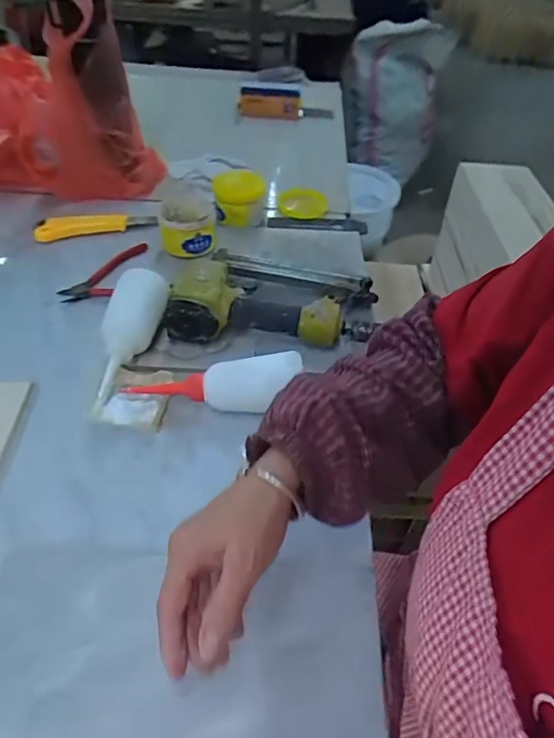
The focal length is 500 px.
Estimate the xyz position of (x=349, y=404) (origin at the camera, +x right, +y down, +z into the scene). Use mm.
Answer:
(52, 25, 362)

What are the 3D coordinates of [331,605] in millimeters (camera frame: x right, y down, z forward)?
(43, 187, 396)

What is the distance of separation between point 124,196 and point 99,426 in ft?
1.58

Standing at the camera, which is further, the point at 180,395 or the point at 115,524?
the point at 180,395

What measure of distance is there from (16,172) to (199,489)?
63.9 cm

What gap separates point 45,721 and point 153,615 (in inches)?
3.57

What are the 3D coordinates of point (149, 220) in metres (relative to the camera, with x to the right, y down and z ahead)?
(-0.195, -0.228, 0.770)

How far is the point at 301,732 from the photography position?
344 mm

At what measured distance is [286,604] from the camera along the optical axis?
396 millimetres

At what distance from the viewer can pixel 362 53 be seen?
1944mm

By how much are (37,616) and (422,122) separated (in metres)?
2.40

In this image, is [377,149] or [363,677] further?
[377,149]

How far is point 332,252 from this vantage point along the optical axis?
756mm

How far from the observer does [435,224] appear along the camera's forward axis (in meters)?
2.63

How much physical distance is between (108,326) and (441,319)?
0.45 m

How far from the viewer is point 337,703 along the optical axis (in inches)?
14.01

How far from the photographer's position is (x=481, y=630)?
8.28 inches

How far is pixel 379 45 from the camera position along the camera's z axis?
201.0cm

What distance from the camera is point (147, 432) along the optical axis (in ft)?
1.66

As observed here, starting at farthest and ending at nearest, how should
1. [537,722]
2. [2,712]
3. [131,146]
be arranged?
[131,146], [2,712], [537,722]

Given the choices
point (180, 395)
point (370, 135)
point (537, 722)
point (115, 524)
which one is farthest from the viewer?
point (370, 135)

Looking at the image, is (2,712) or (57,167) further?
(57,167)

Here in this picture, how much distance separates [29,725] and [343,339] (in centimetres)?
44.1
